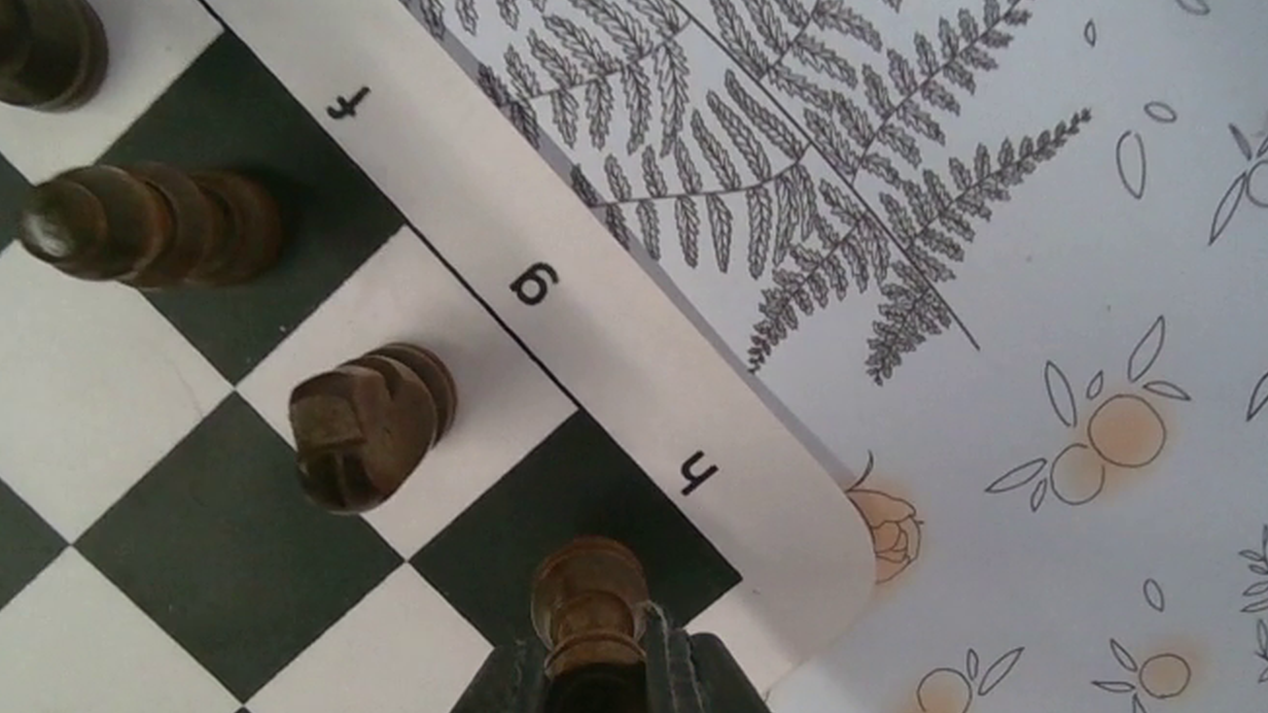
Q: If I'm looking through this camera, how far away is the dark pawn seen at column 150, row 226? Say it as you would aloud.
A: four inches
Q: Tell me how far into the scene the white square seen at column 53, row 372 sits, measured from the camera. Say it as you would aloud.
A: five inches
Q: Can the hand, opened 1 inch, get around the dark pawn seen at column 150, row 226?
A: yep
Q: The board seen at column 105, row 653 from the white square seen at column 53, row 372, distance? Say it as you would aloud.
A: two inches
